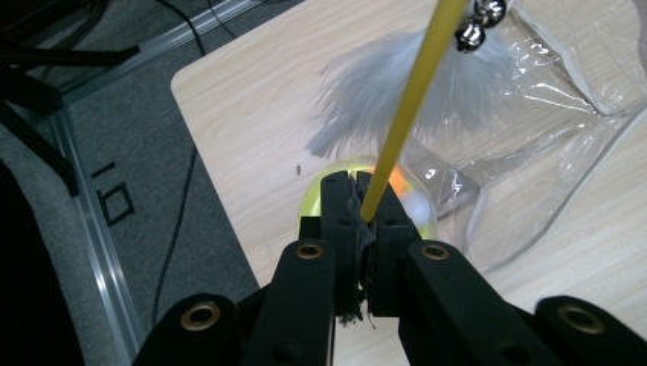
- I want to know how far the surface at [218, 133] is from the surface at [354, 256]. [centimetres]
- The vector from the surface at [218, 133] to the surface at [354, 256] has a length of 41.1 cm.
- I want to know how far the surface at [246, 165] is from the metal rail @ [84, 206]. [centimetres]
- The vector from the surface at [246, 165] to the metal rail @ [84, 206] has a length of 103.7 cm.
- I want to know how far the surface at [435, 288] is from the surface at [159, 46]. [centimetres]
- The vector from the surface at [435, 288] to the surface at [159, 46] has a length of 144.7 cm.
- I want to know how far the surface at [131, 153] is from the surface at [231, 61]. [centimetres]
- The vector from the surface at [131, 153] to the surface at [231, 61] has a length of 89.5 cm.
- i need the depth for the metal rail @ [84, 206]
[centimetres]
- The distance from the camera to the metal rail @ [84, 206] is 116.2 cm.
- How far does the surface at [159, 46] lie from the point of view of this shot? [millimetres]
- The distance between the lens and the surface at [159, 46] is 1243 mm.
